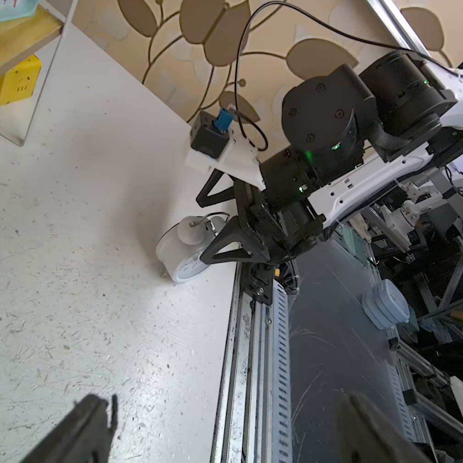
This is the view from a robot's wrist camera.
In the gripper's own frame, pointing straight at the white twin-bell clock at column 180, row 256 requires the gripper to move down.
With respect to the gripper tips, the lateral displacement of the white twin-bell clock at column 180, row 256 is 6 cm left.
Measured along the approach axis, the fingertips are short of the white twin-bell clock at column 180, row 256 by 28 cm.
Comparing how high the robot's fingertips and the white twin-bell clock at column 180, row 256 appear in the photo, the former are lower.
